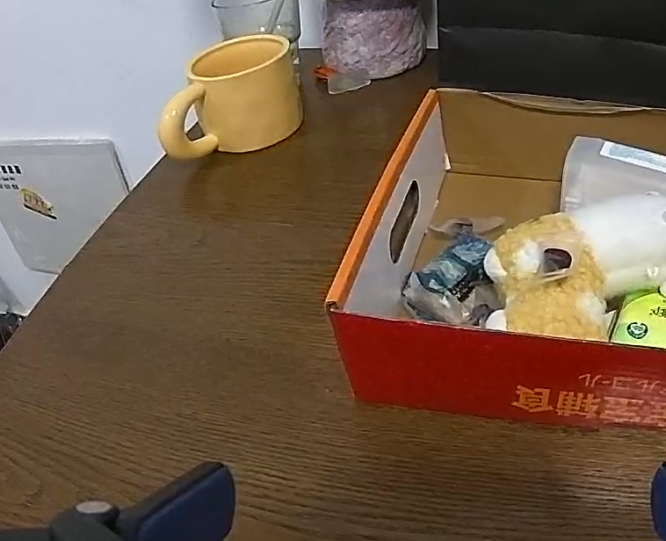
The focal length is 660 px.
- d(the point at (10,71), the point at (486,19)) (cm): 83
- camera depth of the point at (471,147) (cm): 48
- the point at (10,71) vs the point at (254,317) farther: point at (10,71)
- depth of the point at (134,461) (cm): 35
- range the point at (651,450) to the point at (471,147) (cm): 27
